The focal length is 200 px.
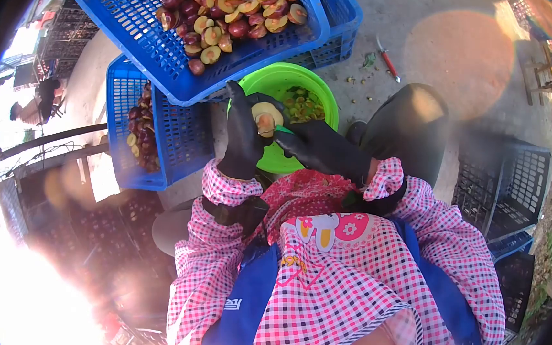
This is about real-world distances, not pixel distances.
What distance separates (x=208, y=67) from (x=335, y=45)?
335mm

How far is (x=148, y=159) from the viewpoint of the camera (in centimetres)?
73.7

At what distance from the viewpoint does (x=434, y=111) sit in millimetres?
219

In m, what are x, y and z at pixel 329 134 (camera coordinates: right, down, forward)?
(0.075, -0.054, 0.271)

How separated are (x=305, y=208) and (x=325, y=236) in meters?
0.096

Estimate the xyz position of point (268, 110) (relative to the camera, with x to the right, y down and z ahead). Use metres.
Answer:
(-0.011, -0.094, 0.291)

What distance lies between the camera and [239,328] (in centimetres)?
16.0

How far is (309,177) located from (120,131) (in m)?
0.802

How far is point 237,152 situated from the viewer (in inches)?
11.39

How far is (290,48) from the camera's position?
317mm

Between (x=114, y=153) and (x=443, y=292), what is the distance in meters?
1.032

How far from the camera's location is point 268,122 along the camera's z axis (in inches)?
11.67

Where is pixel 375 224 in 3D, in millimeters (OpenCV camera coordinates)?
(133, 69, 234)

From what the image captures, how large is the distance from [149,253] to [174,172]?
579 millimetres

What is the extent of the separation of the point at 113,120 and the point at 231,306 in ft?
2.813

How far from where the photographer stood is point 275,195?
478 mm

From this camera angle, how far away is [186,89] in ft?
1.448

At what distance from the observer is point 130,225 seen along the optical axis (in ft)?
2.578
